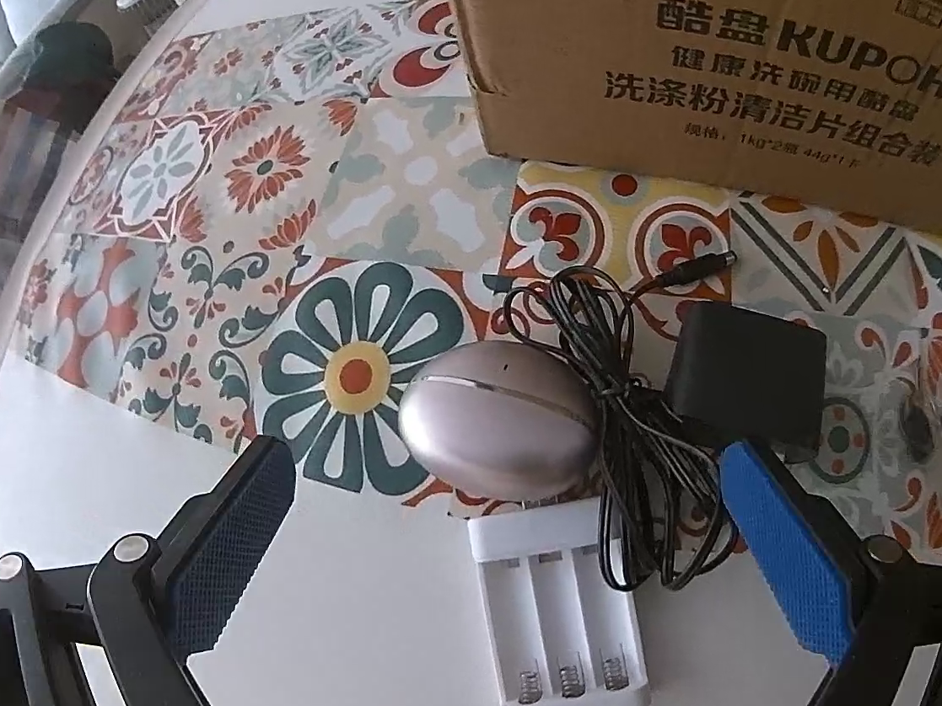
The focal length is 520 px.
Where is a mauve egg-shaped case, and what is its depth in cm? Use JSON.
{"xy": [500, 425], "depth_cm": 14.7}
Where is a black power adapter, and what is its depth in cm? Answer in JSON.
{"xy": [744, 386], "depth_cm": 14.3}
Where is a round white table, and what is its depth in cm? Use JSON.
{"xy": [379, 690], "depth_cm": 13.8}
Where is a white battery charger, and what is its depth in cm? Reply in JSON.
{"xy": [560, 612], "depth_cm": 14.1}
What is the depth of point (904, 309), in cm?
17.1
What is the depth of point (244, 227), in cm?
23.1
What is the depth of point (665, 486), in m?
0.14
